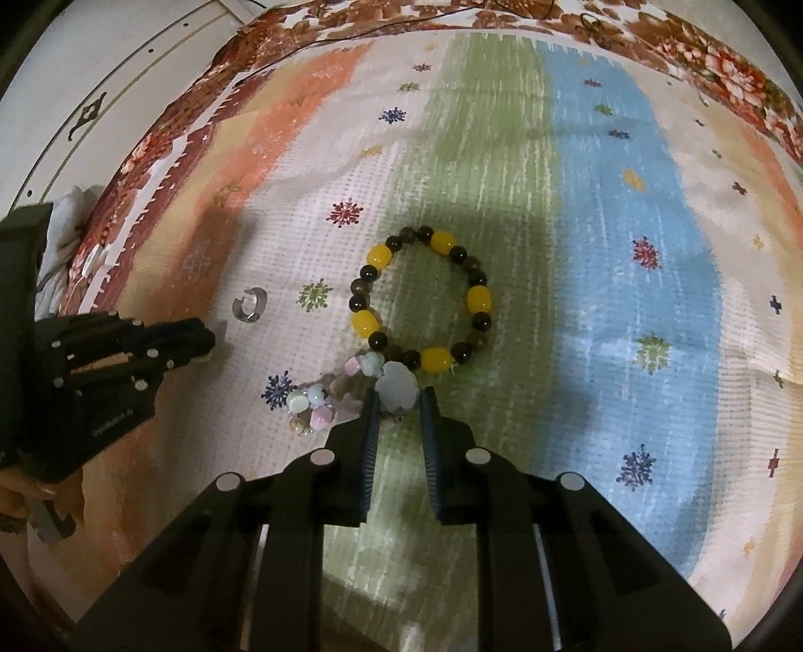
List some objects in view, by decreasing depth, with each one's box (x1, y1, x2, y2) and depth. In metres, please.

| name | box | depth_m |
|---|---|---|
| silver ring | [232, 287, 267, 323] | 0.181 |
| yellow black bead bracelet | [349, 226, 492, 374] | 0.141 |

